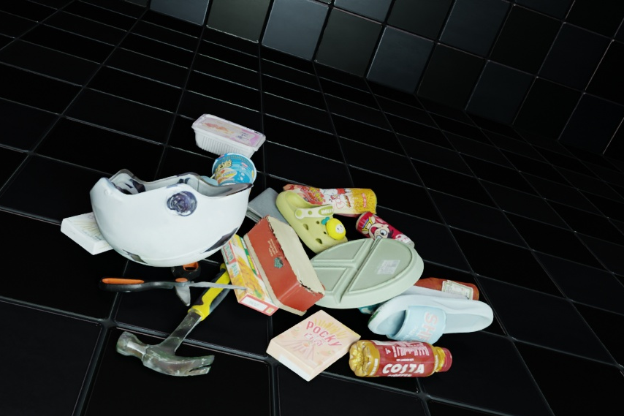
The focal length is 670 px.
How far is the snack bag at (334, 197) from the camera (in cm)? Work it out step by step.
Edges: (284, 190), (376, 196)
Real size across the line of sight: about 21.7 cm
Size in pixels = sqrt((376 - 284)^2 + (196 - 190)^2) = 92 px
Distance from the camera = focal length * real size / size in pixels = 670 * 21.7 / 92 = 158.0 cm
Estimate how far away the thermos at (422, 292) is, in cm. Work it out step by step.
Edges: (358, 308), (471, 290)
Real size across the line of sight: about 21.3 cm
Size in pixels = sqrt((471 - 358)^2 + (308 - 290)^2) = 114 px
Distance from the camera = focal length * real size / size in pixels = 670 * 21.3 / 114 = 125.2 cm
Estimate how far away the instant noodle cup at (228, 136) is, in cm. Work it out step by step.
Edges: (191, 126), (258, 150)
Real size across the line of sight: about 17.8 cm
Size in pixels = sqrt((258 - 191)^2 + (150 - 126)^2) = 71 px
Distance from the camera = focal length * real size / size in pixels = 670 * 17.8 / 71 = 168.0 cm
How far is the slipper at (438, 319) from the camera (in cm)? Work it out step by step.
Edges: (372, 315), (490, 324)
Real size across the line of sight: about 20.7 cm
Size in pixels = sqrt((490 - 372)^2 + (324 - 315)^2) = 118 px
Distance from the camera = focal length * real size / size in pixels = 670 * 20.7 / 118 = 117.5 cm
